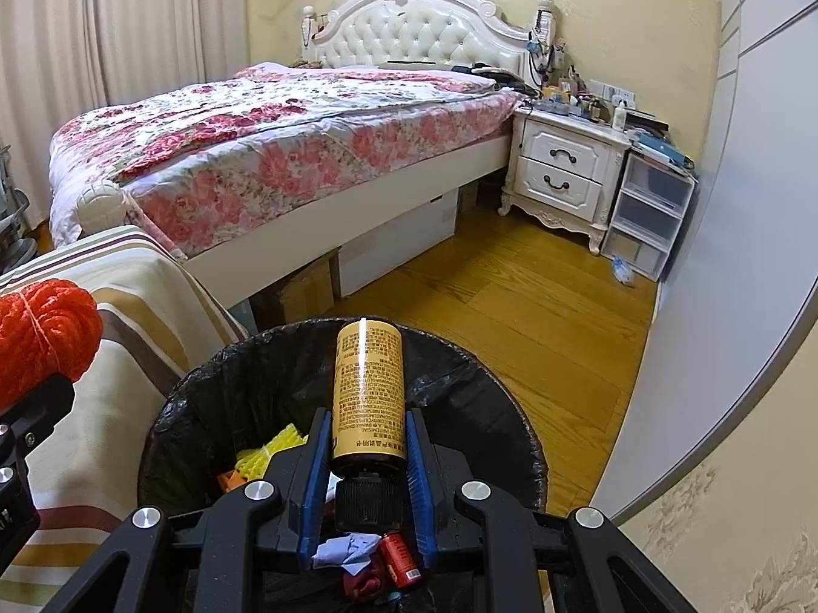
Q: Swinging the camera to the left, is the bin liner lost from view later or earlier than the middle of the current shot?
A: later
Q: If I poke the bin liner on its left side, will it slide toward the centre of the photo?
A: yes
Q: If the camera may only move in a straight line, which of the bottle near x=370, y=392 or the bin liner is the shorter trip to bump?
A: the bottle
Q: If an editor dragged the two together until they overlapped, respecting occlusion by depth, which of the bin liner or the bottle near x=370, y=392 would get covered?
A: the bin liner
